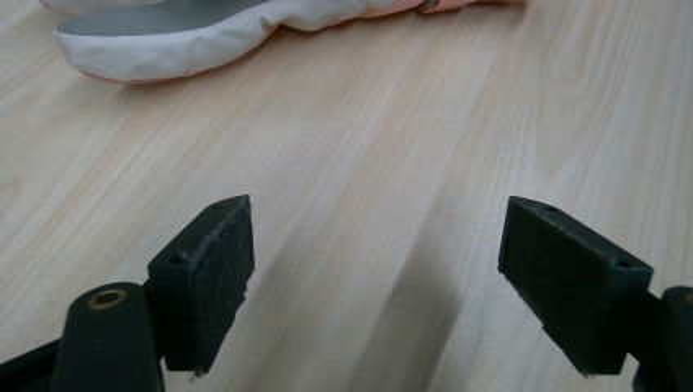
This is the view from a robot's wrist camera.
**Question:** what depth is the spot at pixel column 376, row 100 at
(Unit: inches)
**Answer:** 5.8 in.

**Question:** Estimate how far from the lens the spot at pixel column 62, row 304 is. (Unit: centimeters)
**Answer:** 10.8 cm.

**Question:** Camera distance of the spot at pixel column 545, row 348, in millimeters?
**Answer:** 114 mm.

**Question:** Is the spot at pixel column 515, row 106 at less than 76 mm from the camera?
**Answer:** No.

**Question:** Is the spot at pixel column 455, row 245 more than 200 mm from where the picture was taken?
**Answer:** No.

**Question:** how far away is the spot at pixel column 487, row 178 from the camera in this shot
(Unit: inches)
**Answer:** 5.4 in.

